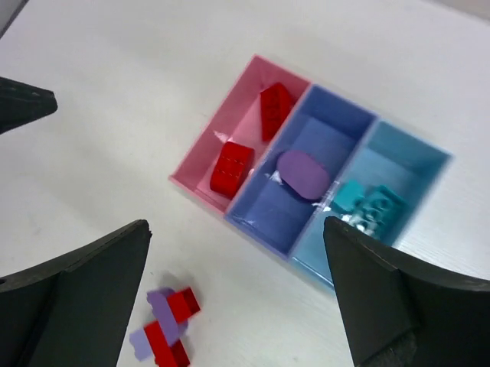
Query: How far must the arm move sideways so the gripper is aligned with the pink bin at <235, 122>?
Result: 0.8 centimeters left.
Query: What is the depth gap between the gripper fingertips and the pink bin at <235, 122>, along the approach direction only?
Result: 22.4 centimeters.
